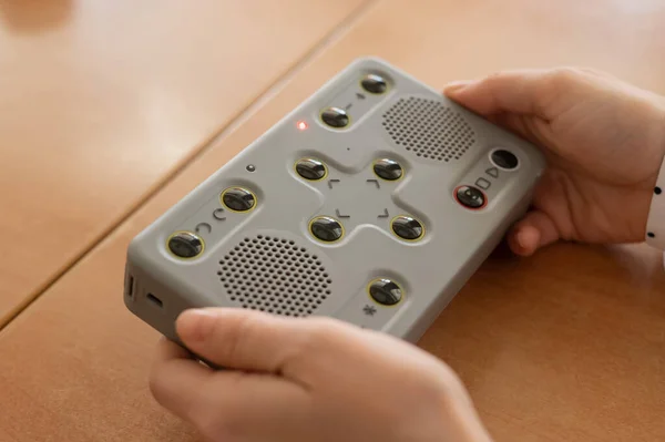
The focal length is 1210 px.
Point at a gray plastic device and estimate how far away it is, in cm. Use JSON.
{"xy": [340, 211], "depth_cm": 53.4}
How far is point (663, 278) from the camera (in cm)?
58.1
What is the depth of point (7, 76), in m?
0.639
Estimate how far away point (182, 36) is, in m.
0.688
